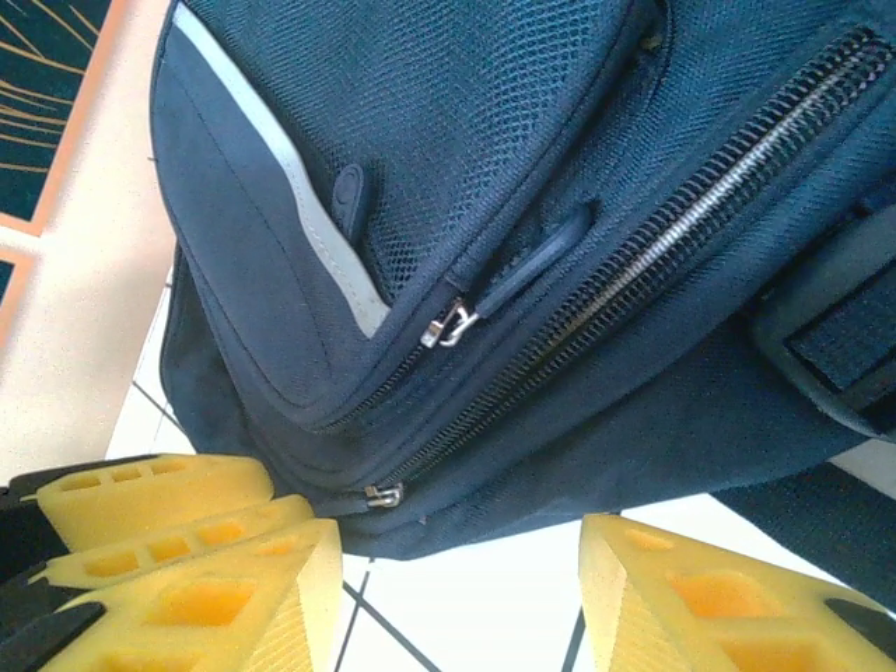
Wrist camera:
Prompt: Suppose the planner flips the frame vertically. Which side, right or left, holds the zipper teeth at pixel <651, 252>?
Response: right

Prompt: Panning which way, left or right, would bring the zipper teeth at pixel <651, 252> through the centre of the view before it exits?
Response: right

